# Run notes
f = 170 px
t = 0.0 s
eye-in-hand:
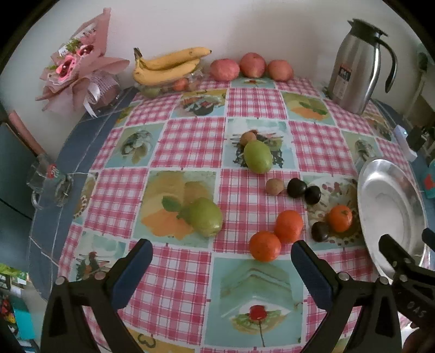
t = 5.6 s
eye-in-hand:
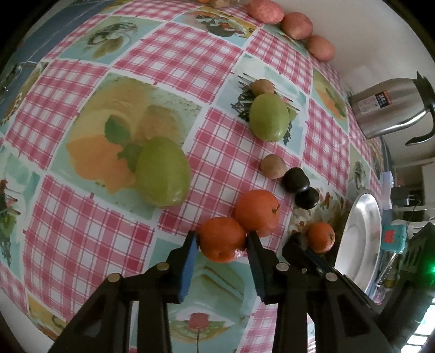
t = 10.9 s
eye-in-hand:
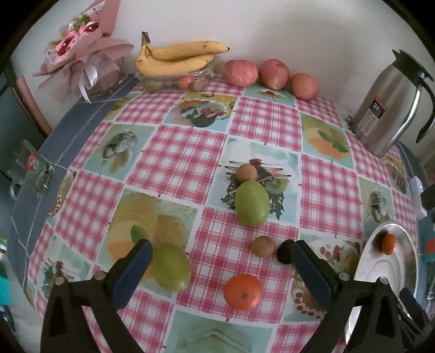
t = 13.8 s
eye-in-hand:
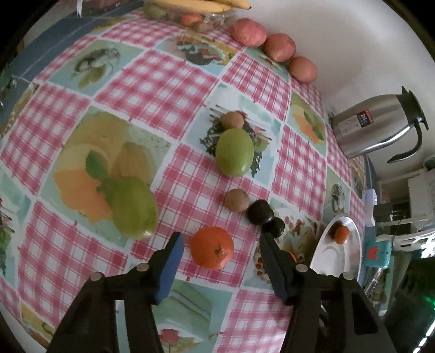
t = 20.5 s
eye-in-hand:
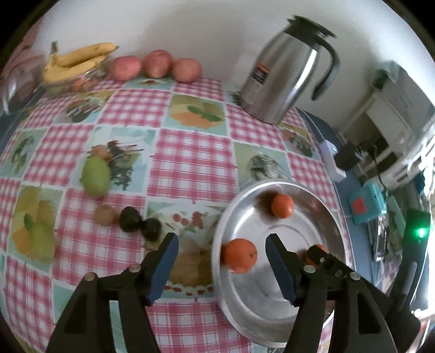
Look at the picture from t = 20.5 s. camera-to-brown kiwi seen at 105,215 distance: 0.147 meters
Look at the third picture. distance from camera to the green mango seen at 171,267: 0.142 meters
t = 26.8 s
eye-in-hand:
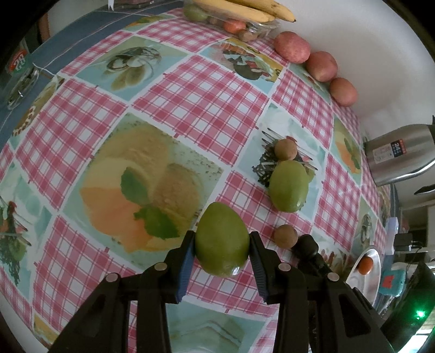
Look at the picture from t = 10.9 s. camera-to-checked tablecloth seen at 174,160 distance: 0.235 meters
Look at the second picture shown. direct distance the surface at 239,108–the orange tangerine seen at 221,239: 0.132 meters
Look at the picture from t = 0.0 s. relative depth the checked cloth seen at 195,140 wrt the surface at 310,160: 0.040 meters
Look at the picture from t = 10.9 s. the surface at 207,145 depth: 0.246 meters
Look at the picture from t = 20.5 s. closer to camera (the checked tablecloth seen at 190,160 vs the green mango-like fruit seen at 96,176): the green mango-like fruit
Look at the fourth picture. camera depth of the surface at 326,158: 0.279 meters
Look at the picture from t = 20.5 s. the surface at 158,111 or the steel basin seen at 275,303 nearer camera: the steel basin seen at 275,303
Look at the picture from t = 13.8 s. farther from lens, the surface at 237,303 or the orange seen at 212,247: the surface at 237,303
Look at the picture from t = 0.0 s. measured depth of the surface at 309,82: 0.374 meters
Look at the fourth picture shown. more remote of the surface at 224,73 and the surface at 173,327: the surface at 224,73
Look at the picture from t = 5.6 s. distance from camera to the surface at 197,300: 0.126 meters
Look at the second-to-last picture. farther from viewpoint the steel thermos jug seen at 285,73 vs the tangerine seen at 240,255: the steel thermos jug
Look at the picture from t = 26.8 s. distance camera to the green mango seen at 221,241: 0.094 meters
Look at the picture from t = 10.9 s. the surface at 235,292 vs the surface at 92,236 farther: the surface at 92,236
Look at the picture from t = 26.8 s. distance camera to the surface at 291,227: 0.149 meters
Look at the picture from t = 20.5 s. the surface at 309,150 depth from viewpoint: 0.360 meters
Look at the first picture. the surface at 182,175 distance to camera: 0.254 meters
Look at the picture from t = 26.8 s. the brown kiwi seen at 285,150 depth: 0.164 meters
